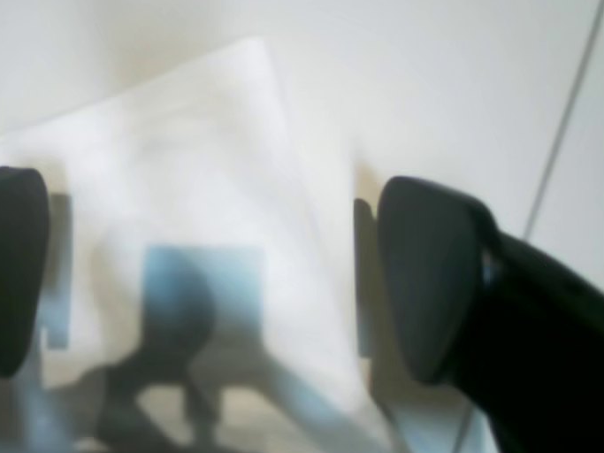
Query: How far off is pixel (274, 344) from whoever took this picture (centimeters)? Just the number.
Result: 14.0
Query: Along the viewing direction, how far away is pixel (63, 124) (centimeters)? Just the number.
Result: 13.4
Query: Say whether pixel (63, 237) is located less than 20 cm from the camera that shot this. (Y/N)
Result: Y
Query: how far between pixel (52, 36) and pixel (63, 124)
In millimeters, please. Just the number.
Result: 27
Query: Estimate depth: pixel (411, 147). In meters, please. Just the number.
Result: 0.147
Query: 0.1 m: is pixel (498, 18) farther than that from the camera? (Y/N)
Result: Y
